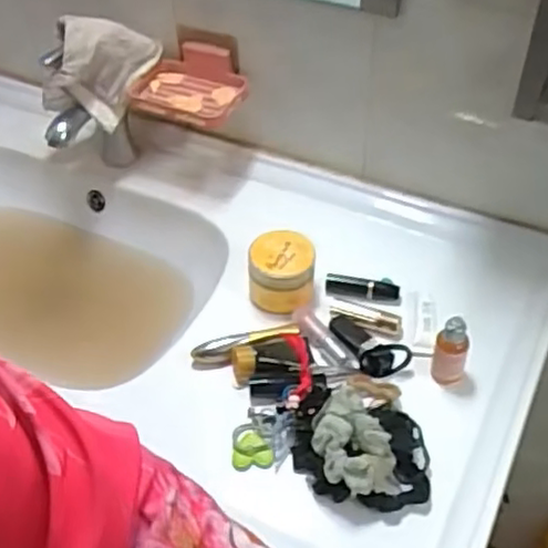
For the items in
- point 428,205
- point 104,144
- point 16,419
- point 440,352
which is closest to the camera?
point 16,419

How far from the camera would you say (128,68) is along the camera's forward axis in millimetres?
819

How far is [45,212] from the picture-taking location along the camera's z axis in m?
0.967

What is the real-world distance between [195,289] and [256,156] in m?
0.187

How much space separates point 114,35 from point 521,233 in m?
0.499

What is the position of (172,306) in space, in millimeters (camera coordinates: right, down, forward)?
(-135, 42, 953)

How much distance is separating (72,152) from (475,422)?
60.1 cm

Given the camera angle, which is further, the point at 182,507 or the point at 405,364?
the point at 405,364

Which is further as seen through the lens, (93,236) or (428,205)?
(93,236)

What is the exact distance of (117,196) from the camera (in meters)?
0.919

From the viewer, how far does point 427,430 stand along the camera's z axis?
681 millimetres

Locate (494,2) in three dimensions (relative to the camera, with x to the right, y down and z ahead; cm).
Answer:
(20.0, -24.7, 66.3)

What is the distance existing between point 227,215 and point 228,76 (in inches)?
6.50

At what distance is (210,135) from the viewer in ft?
3.032

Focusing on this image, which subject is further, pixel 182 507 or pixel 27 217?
pixel 27 217

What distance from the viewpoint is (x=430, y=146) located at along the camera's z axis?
0.954 metres

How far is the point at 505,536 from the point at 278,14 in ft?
3.101

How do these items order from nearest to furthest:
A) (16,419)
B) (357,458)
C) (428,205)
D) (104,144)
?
(16,419), (357,458), (428,205), (104,144)

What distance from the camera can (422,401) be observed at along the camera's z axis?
0.700m

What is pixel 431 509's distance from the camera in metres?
0.620

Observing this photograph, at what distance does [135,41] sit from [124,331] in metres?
0.378

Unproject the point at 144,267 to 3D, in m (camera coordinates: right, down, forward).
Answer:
(-0.172, -0.009, 0.952)

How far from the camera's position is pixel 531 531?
1209mm
